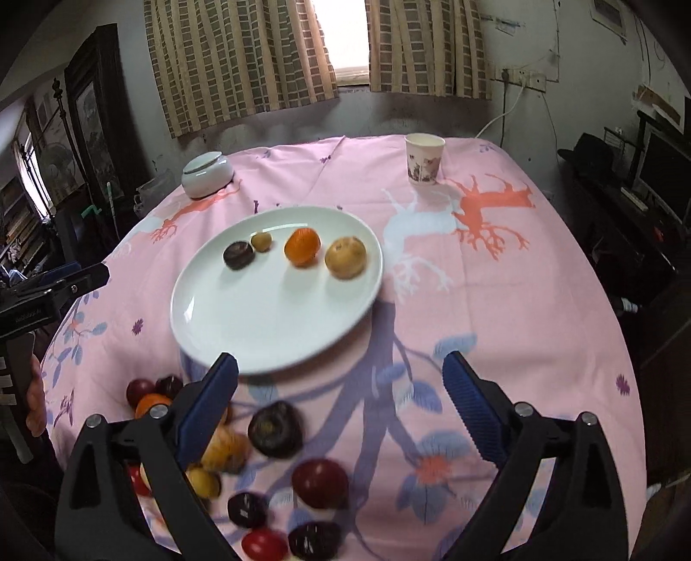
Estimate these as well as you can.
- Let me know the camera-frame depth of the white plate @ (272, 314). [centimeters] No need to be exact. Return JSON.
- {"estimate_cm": 28}
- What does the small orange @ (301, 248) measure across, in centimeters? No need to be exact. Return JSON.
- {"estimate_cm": 4}
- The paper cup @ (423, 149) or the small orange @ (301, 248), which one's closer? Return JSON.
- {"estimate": "small orange"}
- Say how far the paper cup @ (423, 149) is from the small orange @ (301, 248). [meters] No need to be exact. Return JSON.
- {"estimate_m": 0.27}
